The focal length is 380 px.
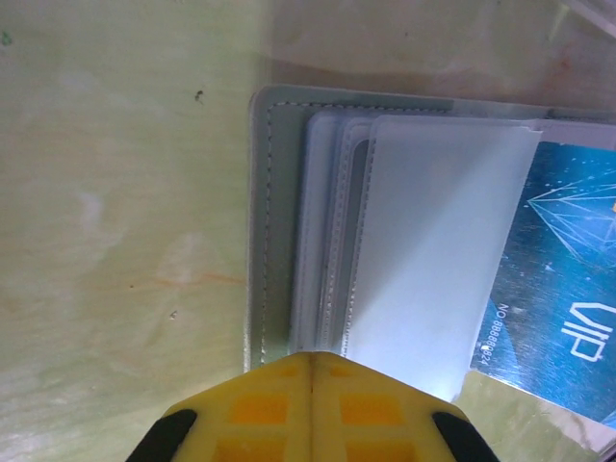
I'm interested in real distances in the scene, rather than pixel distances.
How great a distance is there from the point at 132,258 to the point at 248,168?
0.030 metres

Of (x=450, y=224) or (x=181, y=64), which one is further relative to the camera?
(x=450, y=224)

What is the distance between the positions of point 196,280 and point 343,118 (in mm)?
48

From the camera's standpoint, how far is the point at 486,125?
0.100 meters

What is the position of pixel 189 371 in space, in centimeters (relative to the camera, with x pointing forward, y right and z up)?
(9.1, -2.9, -3.4)

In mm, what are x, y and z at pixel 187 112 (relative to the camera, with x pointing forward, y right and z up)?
(71, -23, 22)

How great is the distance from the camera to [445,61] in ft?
0.319

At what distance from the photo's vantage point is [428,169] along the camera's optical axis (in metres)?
0.094

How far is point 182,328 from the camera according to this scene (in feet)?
0.282

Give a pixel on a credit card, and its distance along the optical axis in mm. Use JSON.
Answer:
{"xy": [559, 278], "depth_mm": 114}

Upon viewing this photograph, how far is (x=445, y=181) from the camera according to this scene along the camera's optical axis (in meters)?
0.098

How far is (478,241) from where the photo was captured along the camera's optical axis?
0.371ft

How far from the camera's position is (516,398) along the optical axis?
203 mm

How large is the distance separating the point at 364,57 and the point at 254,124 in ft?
0.099

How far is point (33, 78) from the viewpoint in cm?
5.8

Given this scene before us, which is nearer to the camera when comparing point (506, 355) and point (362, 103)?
point (362, 103)

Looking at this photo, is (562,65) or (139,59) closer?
(139,59)

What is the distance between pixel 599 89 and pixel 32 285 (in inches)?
7.19
